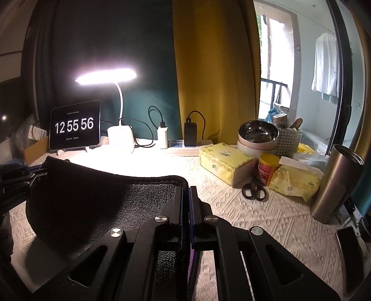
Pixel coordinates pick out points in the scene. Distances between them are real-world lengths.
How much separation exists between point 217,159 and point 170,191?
21.2cm

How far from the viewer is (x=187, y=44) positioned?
36.9 cm

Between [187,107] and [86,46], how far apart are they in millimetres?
497

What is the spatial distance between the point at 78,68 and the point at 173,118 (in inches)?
18.32

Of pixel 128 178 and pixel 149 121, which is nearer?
pixel 128 178

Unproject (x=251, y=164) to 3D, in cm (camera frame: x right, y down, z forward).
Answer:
(16.1, 3.4, 33.1)

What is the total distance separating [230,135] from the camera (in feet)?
1.543

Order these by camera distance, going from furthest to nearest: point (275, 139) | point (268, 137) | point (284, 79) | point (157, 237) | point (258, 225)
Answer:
point (284, 79)
point (268, 137)
point (275, 139)
point (258, 225)
point (157, 237)

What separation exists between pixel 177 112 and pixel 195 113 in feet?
0.232

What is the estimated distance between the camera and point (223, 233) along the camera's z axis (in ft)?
0.208

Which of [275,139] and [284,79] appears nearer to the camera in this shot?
[275,139]

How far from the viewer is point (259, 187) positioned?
30.5 cm

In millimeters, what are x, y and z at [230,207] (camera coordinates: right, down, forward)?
(88, 112, 261)

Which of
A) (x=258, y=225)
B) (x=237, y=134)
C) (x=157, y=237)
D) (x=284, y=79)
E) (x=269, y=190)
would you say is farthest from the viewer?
(x=284, y=79)

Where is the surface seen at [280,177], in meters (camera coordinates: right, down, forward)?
(0.214, 0.059, 0.272)

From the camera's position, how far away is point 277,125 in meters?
0.370

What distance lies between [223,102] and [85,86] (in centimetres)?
53.6

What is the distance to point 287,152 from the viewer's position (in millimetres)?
373

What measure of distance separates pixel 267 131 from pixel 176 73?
0.338 metres

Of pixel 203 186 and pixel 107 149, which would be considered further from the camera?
pixel 107 149

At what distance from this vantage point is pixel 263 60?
1.807m

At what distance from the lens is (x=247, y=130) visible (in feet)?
1.320

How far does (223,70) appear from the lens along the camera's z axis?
36.6 cm
